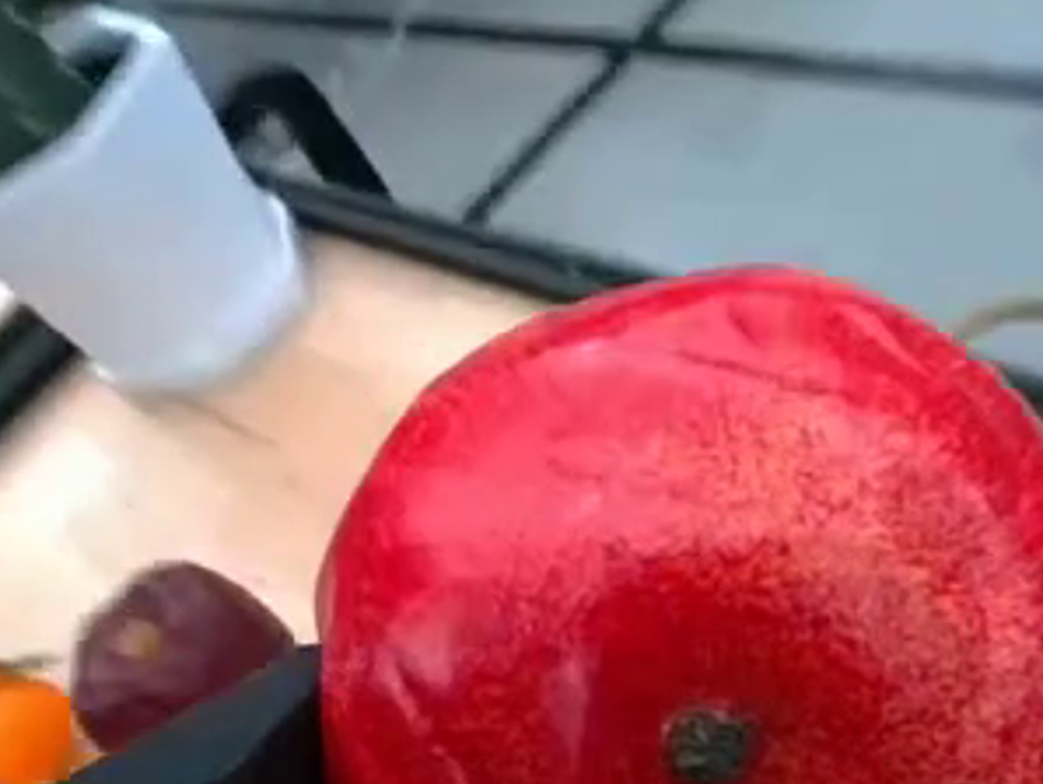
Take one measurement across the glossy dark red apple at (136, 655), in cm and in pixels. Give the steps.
Real size ~ 6.1 cm
Edge pixels: (74, 689), (250, 596)
Size in the image = sqrt((250 - 74)**2 + (689 - 596)**2) = 199 px
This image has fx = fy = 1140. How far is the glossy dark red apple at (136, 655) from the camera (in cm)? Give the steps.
Depth = focal length * real size / size in the image = 1140 * 6.1 / 199 = 34.9 cm
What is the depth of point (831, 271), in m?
1.68
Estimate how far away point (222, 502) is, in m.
0.51
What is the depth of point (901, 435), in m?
0.08
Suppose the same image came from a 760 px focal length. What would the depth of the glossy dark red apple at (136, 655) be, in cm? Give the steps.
Depth = focal length * real size / size in the image = 760 * 6.1 / 199 = 23.3 cm
